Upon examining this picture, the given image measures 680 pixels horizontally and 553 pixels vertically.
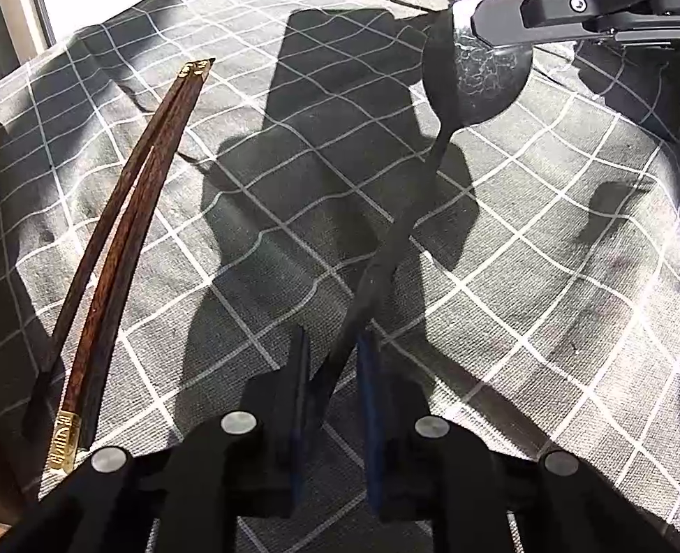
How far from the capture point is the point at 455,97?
0.470 ft

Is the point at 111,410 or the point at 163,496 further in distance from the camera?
the point at 111,410

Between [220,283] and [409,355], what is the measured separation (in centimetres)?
7.6

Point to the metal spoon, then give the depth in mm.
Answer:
(476, 79), 138 mm

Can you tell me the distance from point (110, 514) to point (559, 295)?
0.538 ft

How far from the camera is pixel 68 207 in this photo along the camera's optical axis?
0.603ft

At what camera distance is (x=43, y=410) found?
0.419 ft

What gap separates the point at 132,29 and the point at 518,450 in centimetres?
39.9

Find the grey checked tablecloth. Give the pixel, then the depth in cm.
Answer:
[581, 274], 15.9 cm

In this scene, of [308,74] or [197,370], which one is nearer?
[197,370]

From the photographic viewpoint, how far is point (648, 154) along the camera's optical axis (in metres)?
0.190

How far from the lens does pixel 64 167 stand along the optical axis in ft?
0.669

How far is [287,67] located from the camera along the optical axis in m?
0.255

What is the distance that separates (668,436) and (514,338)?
0.079 metres

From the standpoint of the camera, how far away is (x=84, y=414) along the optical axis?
128 mm

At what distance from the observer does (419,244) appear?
17.3 centimetres

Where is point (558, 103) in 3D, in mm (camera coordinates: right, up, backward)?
(138, 104, -227)

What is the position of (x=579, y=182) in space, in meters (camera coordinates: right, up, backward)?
(0.124, 0.046, -0.194)

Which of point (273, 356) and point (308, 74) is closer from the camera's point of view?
point (273, 356)
